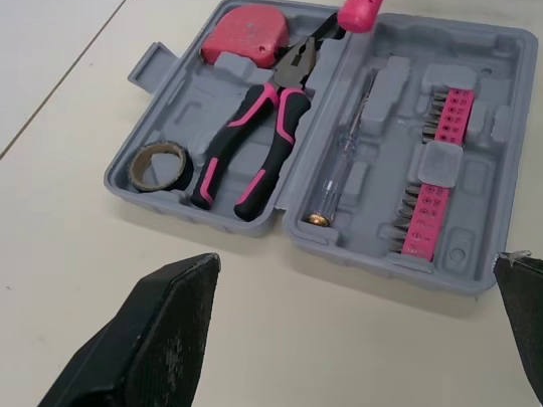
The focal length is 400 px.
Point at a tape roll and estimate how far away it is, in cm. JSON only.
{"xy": [142, 161], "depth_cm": 26.5}
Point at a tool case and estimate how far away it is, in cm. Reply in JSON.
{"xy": [420, 55], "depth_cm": 28.2}
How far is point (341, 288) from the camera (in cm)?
21.8
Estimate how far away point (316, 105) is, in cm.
26.2
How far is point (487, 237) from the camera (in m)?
0.21
